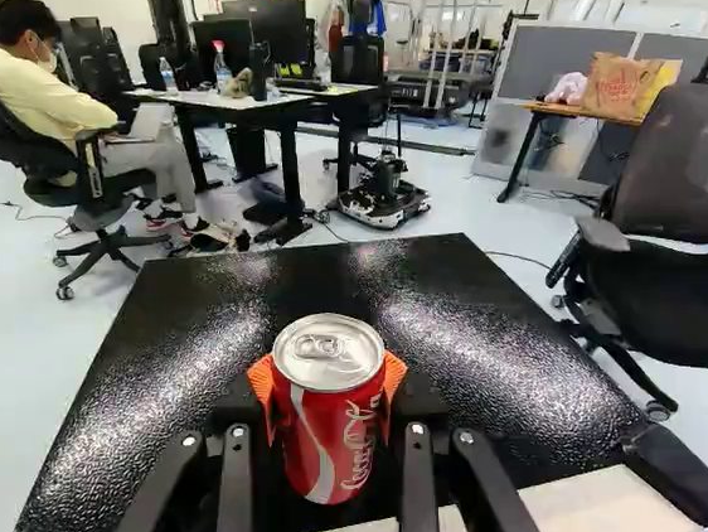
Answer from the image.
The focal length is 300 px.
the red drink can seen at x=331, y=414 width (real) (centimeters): 4.6
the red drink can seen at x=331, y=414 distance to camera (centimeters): 13.4
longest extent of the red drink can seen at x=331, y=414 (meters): 0.108
